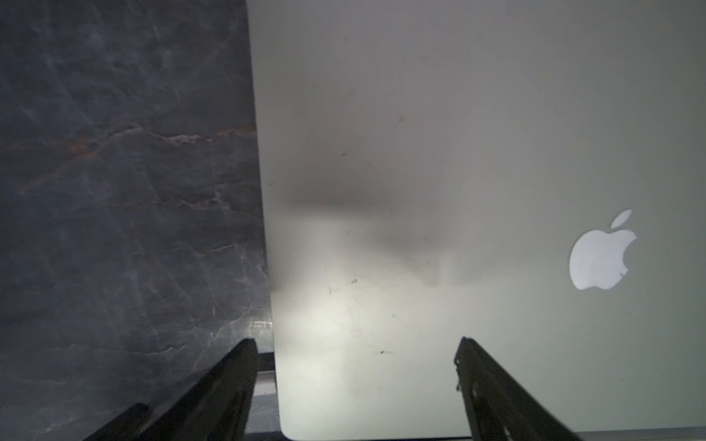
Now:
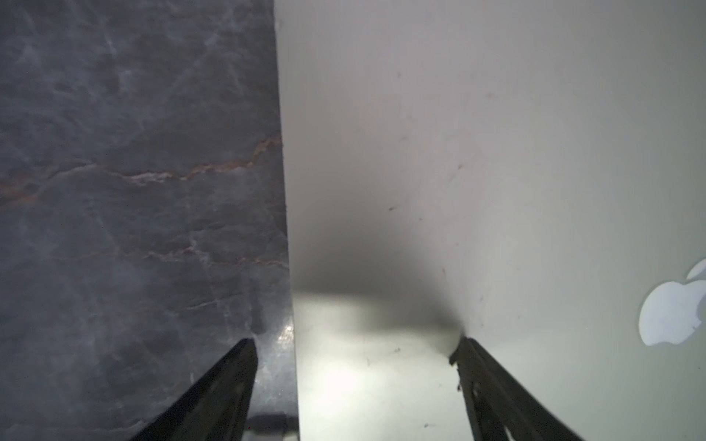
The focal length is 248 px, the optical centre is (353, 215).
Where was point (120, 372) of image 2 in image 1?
[156, 303]
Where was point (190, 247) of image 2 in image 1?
[214, 198]
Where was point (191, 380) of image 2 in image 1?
[213, 314]
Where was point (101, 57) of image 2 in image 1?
[149, 40]
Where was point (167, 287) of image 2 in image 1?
[195, 232]
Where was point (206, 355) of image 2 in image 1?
[225, 291]
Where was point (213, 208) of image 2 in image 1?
[233, 165]
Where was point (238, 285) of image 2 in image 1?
[252, 232]
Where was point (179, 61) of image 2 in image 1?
[209, 44]
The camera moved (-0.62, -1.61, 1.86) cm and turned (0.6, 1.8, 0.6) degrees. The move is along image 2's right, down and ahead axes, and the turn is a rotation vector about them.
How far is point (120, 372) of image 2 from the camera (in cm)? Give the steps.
Same point in image 1: (156, 303)
Lens distortion: small, but non-square pixels can throw off triangulation
Depth ≈ 10.0 cm
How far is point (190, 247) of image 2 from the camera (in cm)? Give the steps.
Same point in image 1: (214, 198)
Lens distortion: small
Corrected for the turn = (214, 198) rotated by (-0.6, -1.8, -0.6) degrees = (204, 202)
Parallax in y = 202 - 247 = -45 px
Pixels from centre = 202 - 215 = -13 px
Depth = (focal length · move down - pixels from centre · move ahead) / parallax = (248 · (-1.61) - (-13) · 1.86) / (-45) = (-399.28 - (-24.18)) / (-45) = -375.1 / (-45) = 8.3 cm
